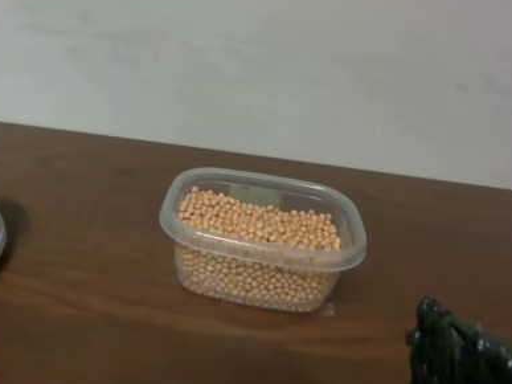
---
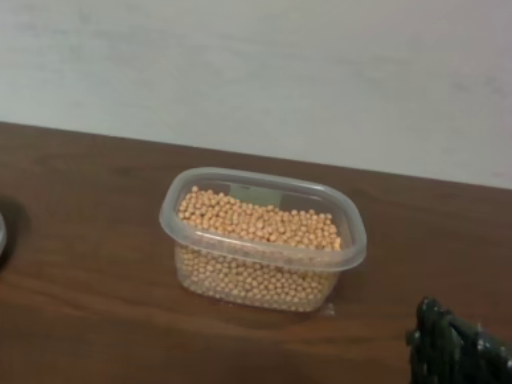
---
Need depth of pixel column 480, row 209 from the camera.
22.9 in.
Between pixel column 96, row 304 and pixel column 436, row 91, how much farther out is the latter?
10.5 in, approximately.
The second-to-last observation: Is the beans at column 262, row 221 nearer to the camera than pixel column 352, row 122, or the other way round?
The nearer one is the beans at column 262, row 221.
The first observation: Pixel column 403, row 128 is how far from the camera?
24.1 in, roughly.
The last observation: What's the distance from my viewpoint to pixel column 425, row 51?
I'd estimate 22.2 in.
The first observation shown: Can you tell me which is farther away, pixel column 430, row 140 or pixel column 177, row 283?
Pixel column 430, row 140 lies farther out.
